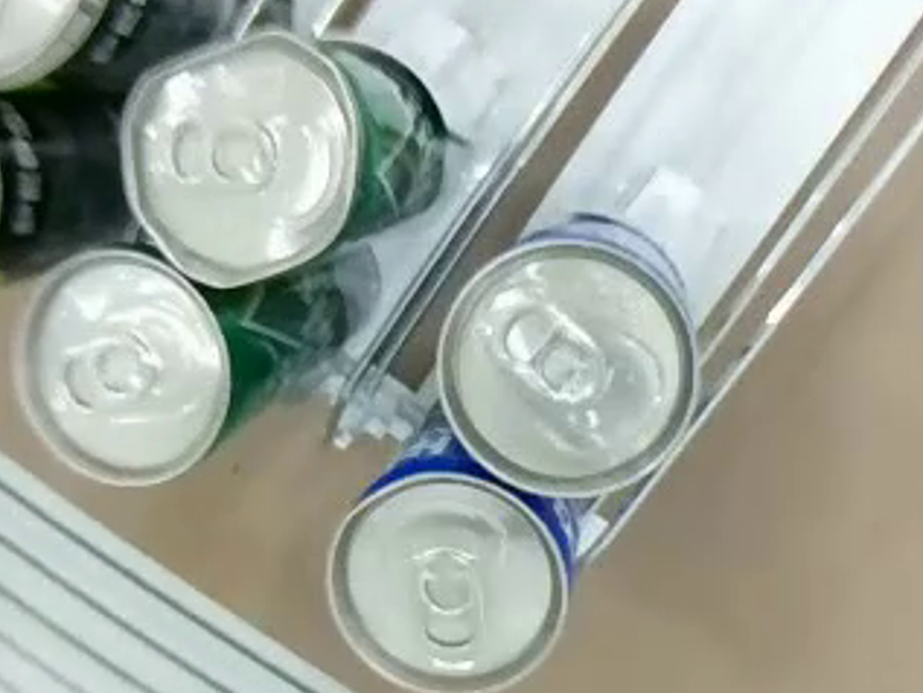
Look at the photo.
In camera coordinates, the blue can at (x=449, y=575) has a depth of 22.0 cm.
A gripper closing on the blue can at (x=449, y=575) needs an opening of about 5.0 cm.
